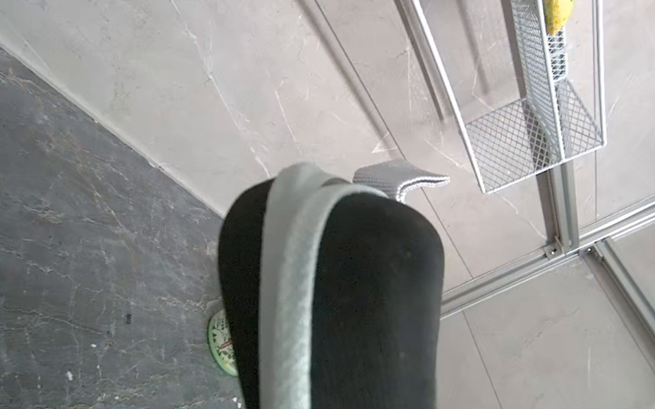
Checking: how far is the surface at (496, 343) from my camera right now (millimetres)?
813 mm.
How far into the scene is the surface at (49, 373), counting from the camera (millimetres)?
270 mm.
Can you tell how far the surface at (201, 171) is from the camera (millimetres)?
510 mm.
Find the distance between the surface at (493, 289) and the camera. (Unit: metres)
0.848 m.
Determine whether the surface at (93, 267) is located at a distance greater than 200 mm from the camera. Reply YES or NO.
YES.
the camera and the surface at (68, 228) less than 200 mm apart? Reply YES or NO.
NO.
